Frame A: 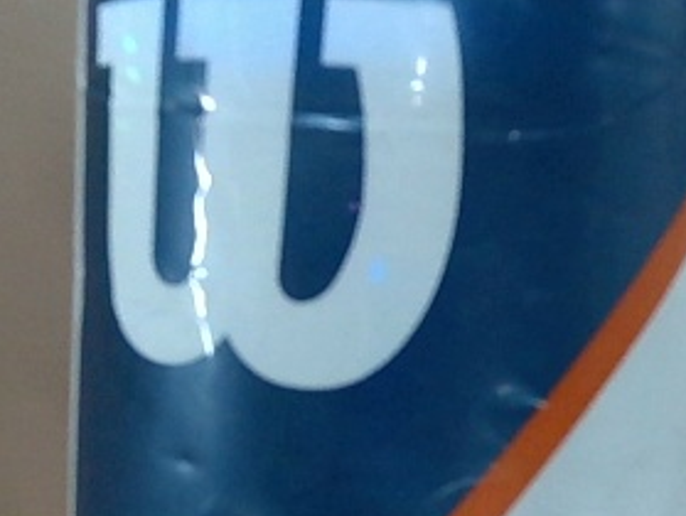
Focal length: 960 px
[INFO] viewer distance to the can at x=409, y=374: 8.4 centimeters.
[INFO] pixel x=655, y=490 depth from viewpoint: 8.9 centimeters.
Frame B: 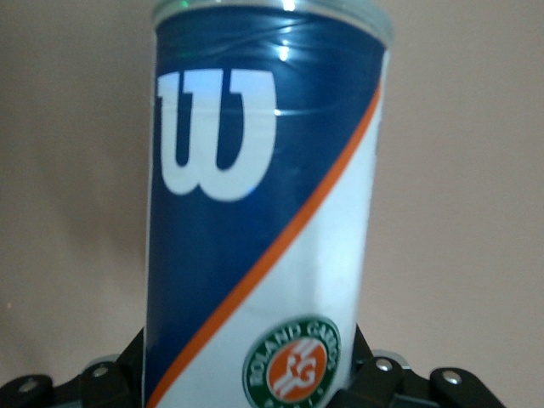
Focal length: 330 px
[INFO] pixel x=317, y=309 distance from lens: 8.5 centimeters.
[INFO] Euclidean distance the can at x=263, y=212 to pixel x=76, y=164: 13.5 centimeters.
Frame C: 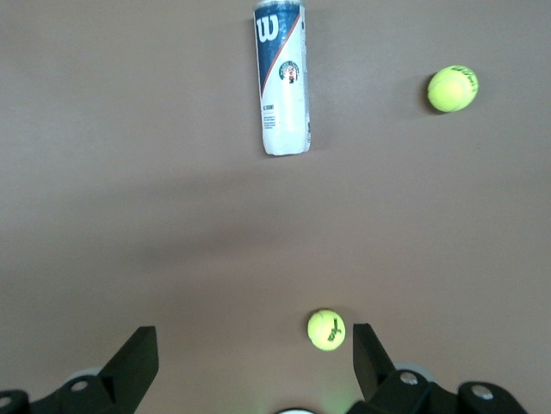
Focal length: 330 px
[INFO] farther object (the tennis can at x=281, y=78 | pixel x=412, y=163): Pixel x=412, y=163.
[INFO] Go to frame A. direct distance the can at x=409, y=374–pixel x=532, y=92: 2.7 centimeters.
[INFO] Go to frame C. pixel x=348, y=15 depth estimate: 49.7 centimeters.
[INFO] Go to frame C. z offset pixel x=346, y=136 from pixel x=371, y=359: 42.8 centimeters.
